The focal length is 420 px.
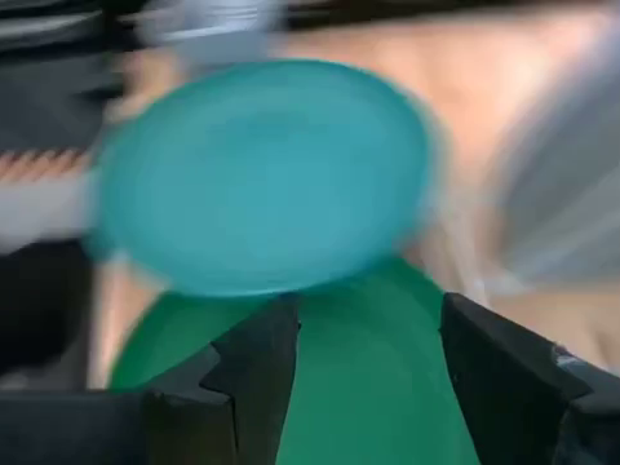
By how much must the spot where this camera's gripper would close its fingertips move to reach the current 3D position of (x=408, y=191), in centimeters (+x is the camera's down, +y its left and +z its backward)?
(-4.8, -5.4, -18.3)

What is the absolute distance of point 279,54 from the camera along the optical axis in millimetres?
398

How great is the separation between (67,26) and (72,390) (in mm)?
325

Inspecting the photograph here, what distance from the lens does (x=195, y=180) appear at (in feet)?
1.071

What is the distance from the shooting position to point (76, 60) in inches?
15.86

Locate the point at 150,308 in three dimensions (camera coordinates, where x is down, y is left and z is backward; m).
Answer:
(0.052, 0.109, -0.290)

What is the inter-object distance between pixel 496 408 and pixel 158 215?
27.8 cm

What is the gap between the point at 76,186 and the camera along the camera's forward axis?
35.2 centimetres

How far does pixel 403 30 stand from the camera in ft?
1.325

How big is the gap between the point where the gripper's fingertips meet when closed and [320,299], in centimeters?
19.6

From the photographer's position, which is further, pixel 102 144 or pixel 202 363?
pixel 102 144

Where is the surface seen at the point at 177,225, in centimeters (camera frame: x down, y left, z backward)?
(-0.5, 9.5, -30.6)

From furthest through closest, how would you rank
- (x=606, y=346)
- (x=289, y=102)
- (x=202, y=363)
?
1. (x=289, y=102)
2. (x=606, y=346)
3. (x=202, y=363)

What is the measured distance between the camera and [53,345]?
0.300m

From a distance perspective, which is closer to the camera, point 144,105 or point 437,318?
point 437,318

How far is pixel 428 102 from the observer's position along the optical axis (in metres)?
0.368

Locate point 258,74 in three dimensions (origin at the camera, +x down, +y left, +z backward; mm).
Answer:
(-139, 44, -371)

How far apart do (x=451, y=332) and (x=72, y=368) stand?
0.288 meters

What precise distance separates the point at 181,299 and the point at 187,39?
0.214 m

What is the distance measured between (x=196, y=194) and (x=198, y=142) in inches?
1.92

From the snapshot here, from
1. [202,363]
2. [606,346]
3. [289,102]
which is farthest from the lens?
[289,102]

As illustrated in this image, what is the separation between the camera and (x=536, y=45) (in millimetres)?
388

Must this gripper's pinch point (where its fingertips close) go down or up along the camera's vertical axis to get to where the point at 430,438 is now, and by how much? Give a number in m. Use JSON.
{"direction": "down", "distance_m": 0.113}

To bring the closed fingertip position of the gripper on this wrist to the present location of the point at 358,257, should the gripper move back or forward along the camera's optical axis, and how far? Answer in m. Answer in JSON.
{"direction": "forward", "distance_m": 0.175}

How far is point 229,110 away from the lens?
0.356 m

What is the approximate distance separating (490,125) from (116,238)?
1.010 ft

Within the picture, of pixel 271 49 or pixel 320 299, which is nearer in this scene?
pixel 320 299
